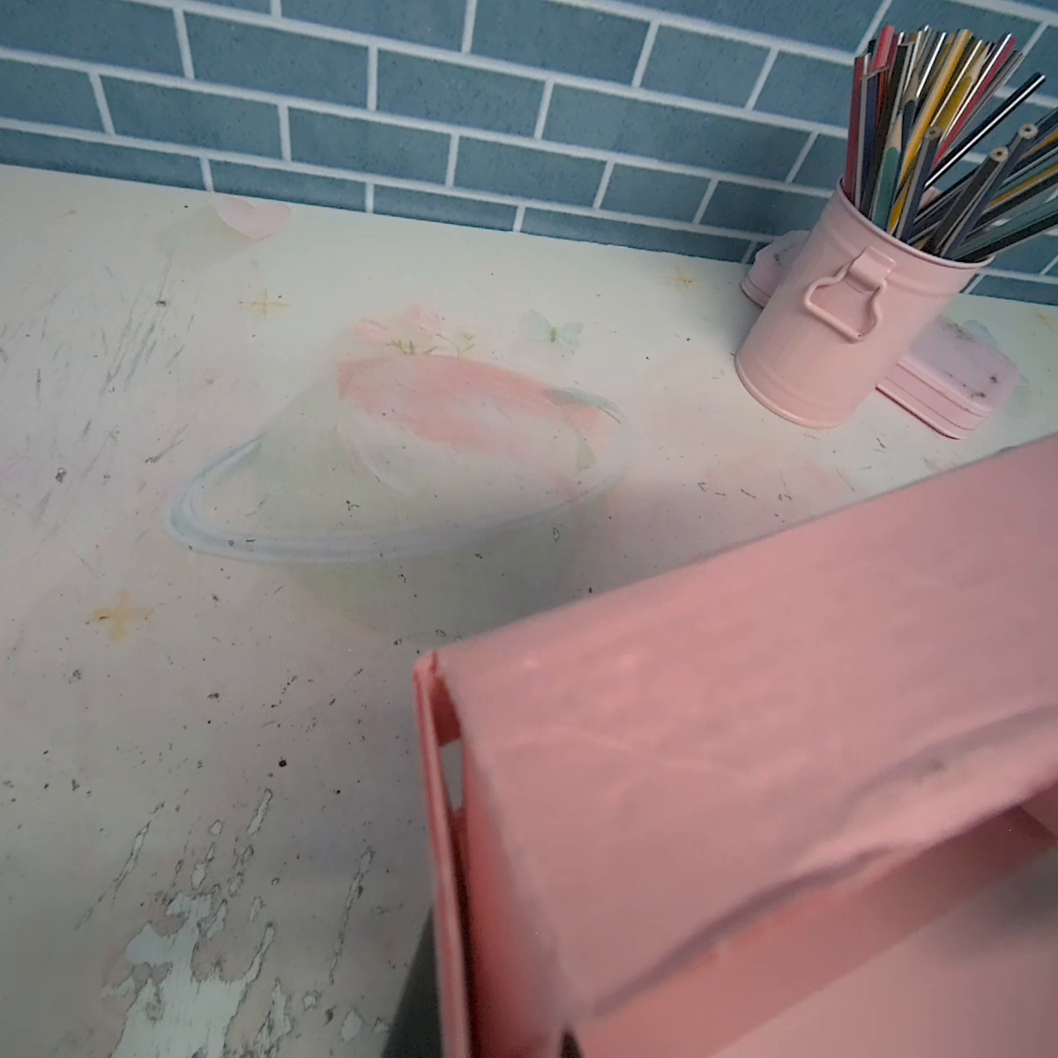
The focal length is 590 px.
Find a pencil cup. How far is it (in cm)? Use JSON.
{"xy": [862, 292], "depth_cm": 34.8}
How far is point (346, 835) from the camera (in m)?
0.238
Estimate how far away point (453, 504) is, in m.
0.332
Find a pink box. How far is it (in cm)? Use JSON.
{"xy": [868, 725], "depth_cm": 7.3}
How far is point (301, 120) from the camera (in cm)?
44.3
